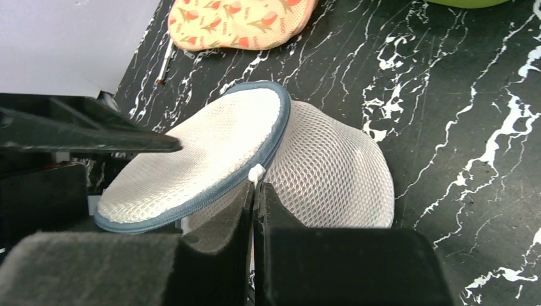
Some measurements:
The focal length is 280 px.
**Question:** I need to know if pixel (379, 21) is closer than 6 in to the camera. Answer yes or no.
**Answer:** no

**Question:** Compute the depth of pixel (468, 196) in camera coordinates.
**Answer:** 243 mm

